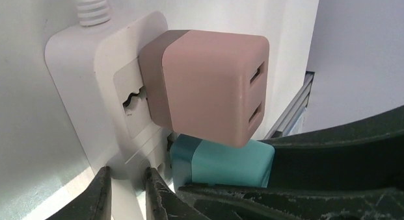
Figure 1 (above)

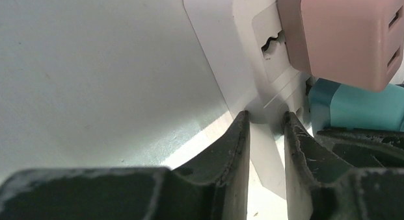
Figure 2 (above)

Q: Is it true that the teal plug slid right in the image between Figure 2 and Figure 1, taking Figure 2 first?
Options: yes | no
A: no
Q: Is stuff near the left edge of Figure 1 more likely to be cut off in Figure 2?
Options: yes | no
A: no
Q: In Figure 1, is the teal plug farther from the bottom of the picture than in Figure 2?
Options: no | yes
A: no
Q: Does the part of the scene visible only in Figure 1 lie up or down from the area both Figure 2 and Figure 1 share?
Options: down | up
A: up
